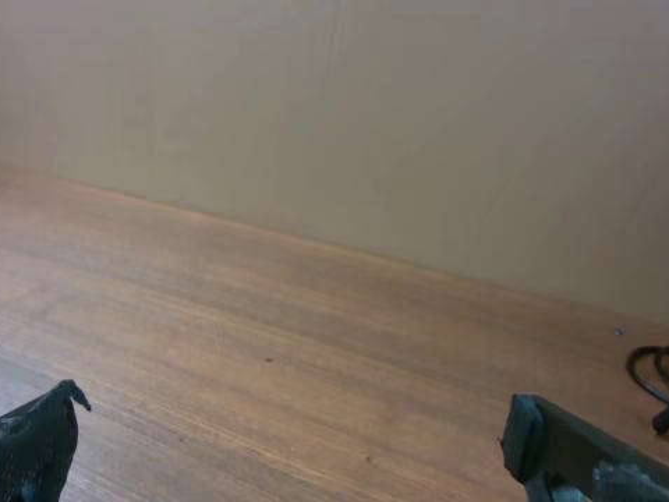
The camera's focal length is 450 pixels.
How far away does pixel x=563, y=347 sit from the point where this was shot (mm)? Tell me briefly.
Pixel x=563, y=347 has a depth from the camera of 499 millimetres.

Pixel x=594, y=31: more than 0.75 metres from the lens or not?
no

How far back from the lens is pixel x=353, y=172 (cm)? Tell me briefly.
The estimated depth of pixel x=353, y=172 from the camera is 61.9 centimetres.

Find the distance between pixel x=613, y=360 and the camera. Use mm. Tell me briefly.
Seen from the camera, pixel x=613, y=360 lies at a depth of 492 millimetres.

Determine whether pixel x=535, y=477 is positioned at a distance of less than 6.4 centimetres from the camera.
no

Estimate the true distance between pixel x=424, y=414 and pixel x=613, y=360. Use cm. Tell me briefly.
Between pixel x=424, y=414 and pixel x=613, y=360, the distance is 24.8 centimetres.

